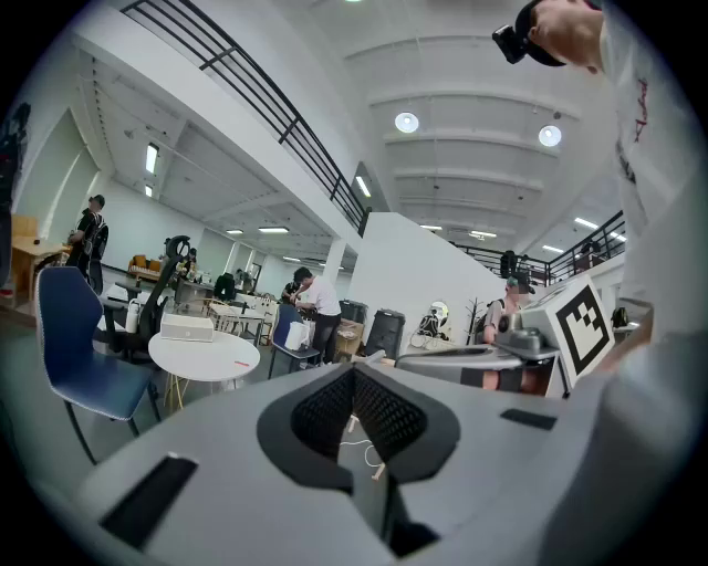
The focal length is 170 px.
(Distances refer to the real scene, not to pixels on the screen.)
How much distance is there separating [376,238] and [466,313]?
284.6 cm

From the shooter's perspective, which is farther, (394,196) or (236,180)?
(394,196)

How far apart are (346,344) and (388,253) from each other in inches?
96.40

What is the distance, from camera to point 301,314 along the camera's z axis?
216.2cm

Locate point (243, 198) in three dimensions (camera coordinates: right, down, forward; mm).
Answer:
(-2449, -1917, 3139)

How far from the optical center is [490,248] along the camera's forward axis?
675.5 centimetres

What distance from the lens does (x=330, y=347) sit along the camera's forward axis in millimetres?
2150

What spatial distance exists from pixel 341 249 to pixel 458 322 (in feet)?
9.892

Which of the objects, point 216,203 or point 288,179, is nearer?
point 288,179

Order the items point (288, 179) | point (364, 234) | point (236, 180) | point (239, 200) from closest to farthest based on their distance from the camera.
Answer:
point (288, 179) < point (236, 180) < point (239, 200) < point (364, 234)

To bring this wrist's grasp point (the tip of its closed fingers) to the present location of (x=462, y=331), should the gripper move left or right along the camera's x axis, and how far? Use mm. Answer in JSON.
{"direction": "right", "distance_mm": 2280}

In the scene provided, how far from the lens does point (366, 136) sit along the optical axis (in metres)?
3.727

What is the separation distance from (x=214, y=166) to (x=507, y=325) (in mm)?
3843

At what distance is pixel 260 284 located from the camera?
6059mm

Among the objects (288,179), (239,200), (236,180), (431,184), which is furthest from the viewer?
(431,184)

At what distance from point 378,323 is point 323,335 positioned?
1.388 m

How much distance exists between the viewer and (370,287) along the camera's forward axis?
160.83 inches

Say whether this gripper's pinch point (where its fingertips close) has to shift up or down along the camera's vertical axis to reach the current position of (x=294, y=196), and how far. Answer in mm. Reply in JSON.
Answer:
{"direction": "up", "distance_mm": 1410}

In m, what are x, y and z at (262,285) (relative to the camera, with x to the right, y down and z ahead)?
(-3.532, 0.093, 6.097)

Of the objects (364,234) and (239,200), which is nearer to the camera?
(239,200)

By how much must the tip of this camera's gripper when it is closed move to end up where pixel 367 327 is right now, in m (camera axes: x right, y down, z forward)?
(0.341, 0.992, 3.733)

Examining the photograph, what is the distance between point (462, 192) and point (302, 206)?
645.1 centimetres

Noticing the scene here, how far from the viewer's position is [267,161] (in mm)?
1751

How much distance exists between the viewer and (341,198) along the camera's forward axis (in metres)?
3.700

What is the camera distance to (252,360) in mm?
640

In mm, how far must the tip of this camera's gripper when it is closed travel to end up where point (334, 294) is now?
2097

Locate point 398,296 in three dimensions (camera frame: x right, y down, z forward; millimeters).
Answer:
(1056, 311, 3768)
